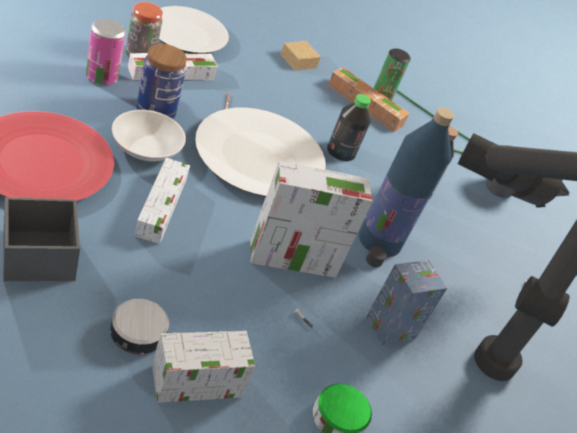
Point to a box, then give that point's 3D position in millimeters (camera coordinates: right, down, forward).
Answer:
(309,219), at (35, 5, 1302)

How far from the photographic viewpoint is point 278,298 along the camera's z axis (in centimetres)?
133.3

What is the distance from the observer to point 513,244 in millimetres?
1618

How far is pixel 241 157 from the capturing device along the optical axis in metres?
1.565

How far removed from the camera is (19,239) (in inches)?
49.73

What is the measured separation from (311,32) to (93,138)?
760 mm

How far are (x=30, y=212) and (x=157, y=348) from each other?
12.55 inches

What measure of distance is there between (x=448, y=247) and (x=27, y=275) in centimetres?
79.7

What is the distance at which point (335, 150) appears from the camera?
5.401 ft

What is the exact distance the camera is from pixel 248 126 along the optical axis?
163.9 centimetres

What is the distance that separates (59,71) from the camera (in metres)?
1.607

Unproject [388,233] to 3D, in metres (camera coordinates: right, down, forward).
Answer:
(0.183, 0.031, 1.439)

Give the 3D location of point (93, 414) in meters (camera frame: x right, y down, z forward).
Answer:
(-0.269, 0.273, 1.085)

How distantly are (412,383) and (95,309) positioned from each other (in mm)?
521

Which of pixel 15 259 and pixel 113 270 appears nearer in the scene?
pixel 15 259

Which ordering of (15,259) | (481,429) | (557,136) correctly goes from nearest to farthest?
(15,259) < (481,429) < (557,136)

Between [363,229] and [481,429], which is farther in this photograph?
[363,229]

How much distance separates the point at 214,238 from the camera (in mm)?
1391
